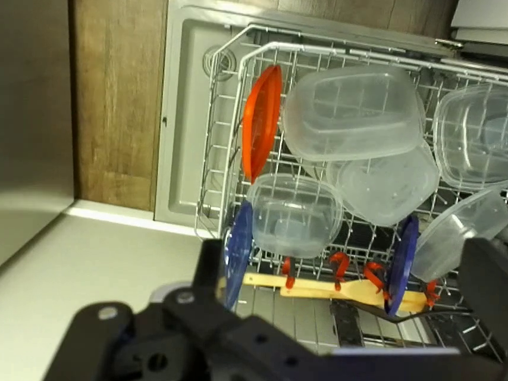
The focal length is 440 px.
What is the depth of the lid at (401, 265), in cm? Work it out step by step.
Real span: about 17.4 cm
Endpoints: (389, 315), (414, 216)
Span in pixels = sqrt((414 - 389)^2 + (315 - 216)^2) = 102 px
Distance from the camera = focal length * real span / span in pixels = 440 * 17.4 / 102 = 75.1 cm
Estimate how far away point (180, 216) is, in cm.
121.5
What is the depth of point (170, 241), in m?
1.292
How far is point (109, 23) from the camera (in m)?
1.176
